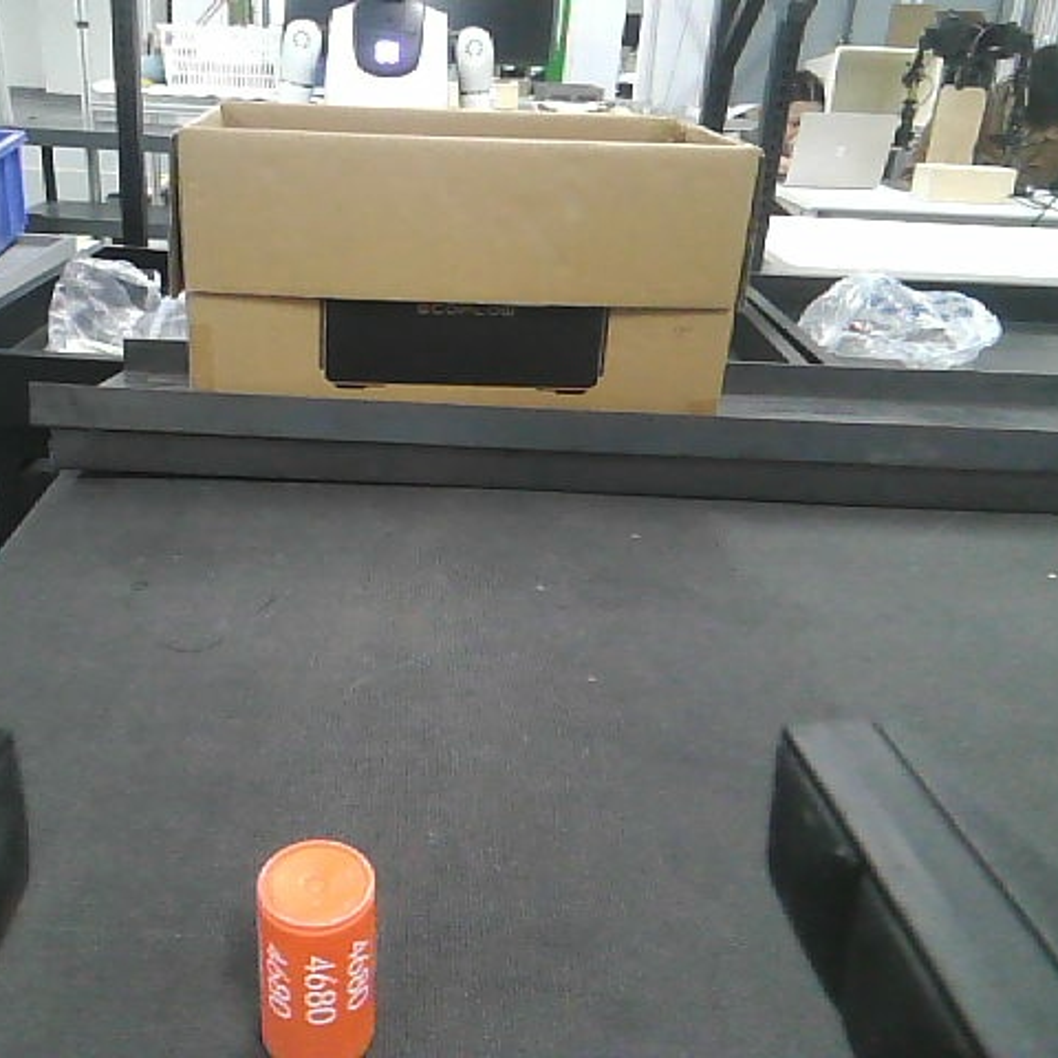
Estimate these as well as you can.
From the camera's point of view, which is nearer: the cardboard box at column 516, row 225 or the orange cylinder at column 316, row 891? The orange cylinder is closest.
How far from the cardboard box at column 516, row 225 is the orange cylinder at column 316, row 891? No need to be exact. Around 60 cm, point to point.
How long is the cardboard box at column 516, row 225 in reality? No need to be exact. 45 cm end to end.
